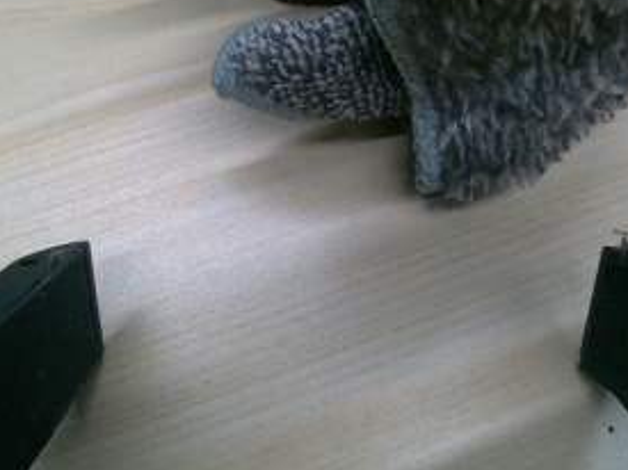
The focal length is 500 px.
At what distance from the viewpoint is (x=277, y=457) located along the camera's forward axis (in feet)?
0.296

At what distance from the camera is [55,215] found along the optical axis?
0.364 ft

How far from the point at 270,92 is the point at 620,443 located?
0.303ft

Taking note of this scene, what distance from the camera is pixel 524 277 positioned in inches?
4.21

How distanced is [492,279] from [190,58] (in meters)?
0.095

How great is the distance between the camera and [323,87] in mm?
94

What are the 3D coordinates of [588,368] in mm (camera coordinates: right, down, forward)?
(52, 26, 96)

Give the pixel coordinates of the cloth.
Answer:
(501, 58)

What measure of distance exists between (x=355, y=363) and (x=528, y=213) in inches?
2.09

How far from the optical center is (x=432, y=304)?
10.4 cm

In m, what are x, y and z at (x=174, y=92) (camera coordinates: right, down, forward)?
(-0.036, -0.037, 0.127)

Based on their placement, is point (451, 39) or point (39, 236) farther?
point (39, 236)

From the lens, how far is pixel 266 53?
90 mm

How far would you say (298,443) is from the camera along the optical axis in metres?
0.091

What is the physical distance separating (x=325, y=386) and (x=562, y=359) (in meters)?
0.047

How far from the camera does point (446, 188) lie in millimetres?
104

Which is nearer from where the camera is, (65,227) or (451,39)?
(451,39)

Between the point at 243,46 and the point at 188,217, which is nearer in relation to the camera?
the point at 243,46
